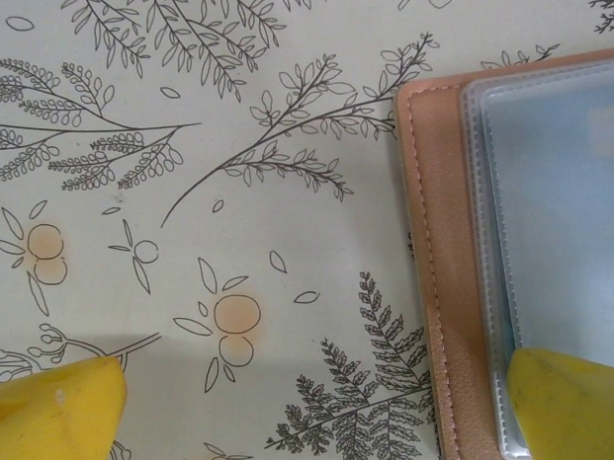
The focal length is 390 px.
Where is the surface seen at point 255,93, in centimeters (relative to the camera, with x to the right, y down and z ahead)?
(-1.4, -3.7, 10.4)

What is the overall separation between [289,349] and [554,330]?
0.068 meters

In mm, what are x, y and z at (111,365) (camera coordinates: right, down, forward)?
(-46, 32, 89)

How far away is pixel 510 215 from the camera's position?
94mm

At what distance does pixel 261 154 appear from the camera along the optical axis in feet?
0.342

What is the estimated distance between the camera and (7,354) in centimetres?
10.9

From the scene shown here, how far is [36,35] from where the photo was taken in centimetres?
10.7

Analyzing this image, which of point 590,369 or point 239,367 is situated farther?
point 239,367

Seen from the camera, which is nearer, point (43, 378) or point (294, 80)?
point (43, 378)

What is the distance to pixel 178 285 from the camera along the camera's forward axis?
0.106 m

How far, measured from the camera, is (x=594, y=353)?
9.5cm

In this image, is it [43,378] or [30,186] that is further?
[30,186]

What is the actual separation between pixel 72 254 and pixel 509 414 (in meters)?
0.126

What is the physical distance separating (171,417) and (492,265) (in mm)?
96

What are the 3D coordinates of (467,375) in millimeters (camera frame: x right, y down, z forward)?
(42, 38, 101)

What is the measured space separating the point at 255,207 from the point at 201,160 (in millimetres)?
20

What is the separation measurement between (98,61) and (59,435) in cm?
9.3

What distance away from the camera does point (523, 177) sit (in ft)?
0.304

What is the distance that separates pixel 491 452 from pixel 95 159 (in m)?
0.134

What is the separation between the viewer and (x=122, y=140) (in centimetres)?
10.6

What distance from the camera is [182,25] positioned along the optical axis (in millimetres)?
105
